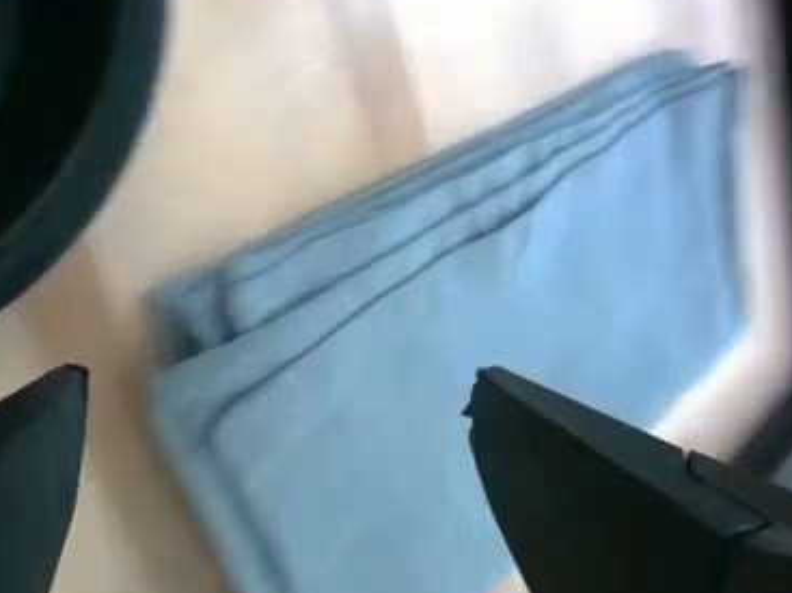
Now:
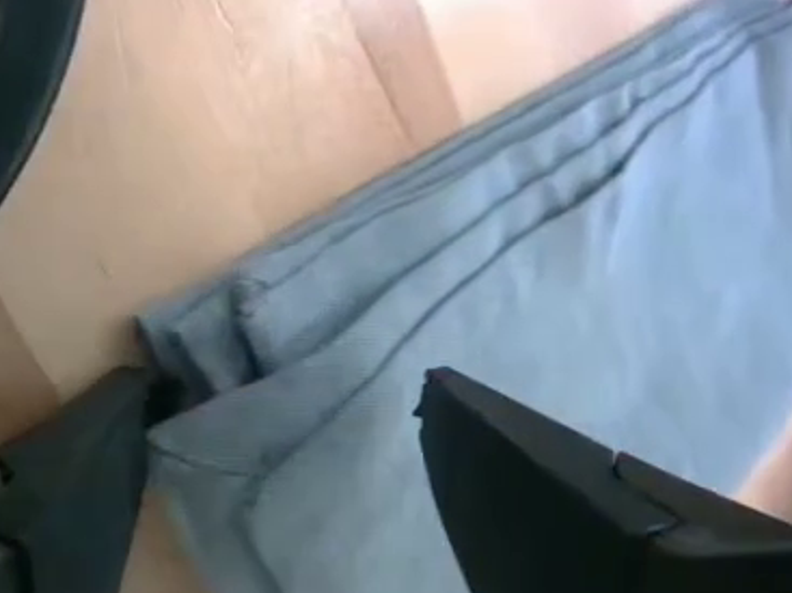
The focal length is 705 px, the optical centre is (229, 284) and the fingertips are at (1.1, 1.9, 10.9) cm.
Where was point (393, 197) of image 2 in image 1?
[350, 216]
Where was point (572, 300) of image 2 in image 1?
[487, 303]
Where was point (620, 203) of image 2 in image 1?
[532, 231]
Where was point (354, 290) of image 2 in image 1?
[311, 284]
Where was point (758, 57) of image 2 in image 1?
[672, 114]
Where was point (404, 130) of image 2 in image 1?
[379, 152]
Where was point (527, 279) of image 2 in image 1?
[450, 284]
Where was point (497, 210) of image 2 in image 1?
[430, 231]
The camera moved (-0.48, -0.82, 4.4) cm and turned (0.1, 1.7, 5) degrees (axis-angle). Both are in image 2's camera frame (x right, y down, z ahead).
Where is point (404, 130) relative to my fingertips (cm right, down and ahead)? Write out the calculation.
In image 1: (379, 152)
Lens distortion: small
Without the rotation = (379, 152) rotated by (-0.1, -1.7, -5) degrees = (345, 142)
Shift in x = 345 - 404 = -59 px
Pixels from centre = 345 - 229 = 116 px
Depth = (focal length * move right - pixels from centre * move ahead) / shift = (705 * (-0.48) - 116 * 4.4) / (-59) = (-338.4 - 510.4) / (-59) = -848.8 / (-59) = 14.4 cm
Right of the camera = (x - centre x) * depth / focal length = (404 - 229) * 14.4 / 705 = 3.6 cm
Down from the camera = (y - centre y) * depth / focal length = (130 - 284) * 14.4 / 705 = -3.1 cm
From the fingertips = (right, down, depth) - fingertips = (3.6, -3.1, 14.4) - (1.1, 1.9, 10.9) = (2.5, -5.0, 3.5) cm
Between the fingers? no
